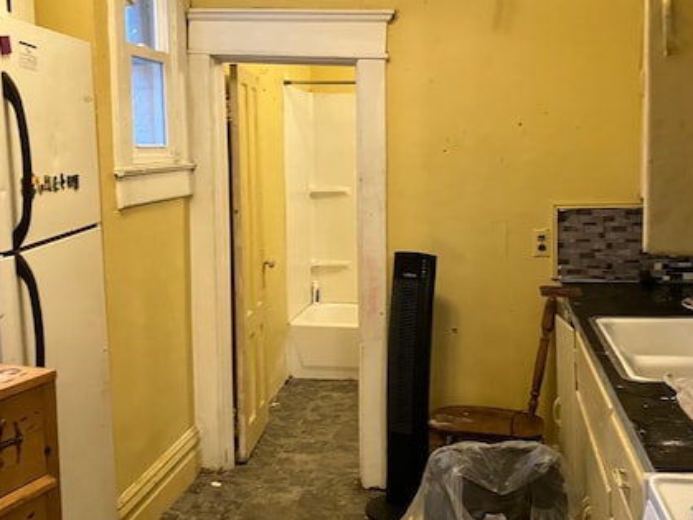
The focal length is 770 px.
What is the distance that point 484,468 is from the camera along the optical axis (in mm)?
2379

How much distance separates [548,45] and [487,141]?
1.55ft

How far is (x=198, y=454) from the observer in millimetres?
3605

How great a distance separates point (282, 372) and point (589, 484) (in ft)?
9.53

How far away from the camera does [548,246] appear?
3.28 m

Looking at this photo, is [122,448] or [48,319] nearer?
[48,319]

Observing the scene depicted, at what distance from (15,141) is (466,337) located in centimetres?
204

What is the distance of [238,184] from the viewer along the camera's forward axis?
141 inches

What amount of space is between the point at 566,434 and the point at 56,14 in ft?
7.48

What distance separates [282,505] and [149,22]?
210 centimetres

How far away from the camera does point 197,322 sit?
3497mm

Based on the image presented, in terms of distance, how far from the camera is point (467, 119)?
324cm

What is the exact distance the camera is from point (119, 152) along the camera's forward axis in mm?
2762

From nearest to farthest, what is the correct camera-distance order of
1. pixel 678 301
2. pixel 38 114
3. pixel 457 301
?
pixel 38 114 < pixel 678 301 < pixel 457 301

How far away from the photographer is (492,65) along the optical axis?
319cm

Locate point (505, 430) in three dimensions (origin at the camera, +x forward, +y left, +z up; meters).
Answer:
(3.04, -0.63, -0.66)

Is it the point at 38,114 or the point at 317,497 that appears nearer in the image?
the point at 38,114

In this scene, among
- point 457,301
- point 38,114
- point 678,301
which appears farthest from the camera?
point 457,301

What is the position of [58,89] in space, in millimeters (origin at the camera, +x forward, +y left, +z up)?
(2209, 815, 484)

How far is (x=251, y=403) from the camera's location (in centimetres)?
385

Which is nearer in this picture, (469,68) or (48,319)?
(48,319)

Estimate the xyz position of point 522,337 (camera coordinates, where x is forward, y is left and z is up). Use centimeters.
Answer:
(335, -77, -34)

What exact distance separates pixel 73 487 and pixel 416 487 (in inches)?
54.1
